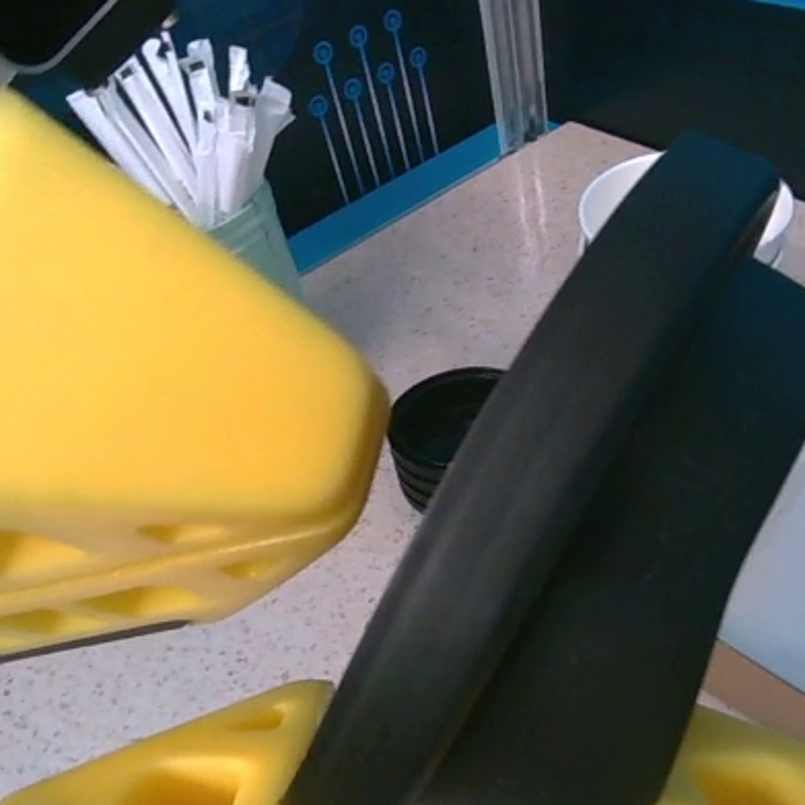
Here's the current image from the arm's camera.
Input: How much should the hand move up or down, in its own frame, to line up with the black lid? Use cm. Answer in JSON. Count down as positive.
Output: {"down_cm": -4.0}
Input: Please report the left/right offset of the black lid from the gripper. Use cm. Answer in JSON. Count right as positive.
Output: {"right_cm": 1.1}
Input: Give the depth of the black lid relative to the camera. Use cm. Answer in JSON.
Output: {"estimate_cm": 5.9}
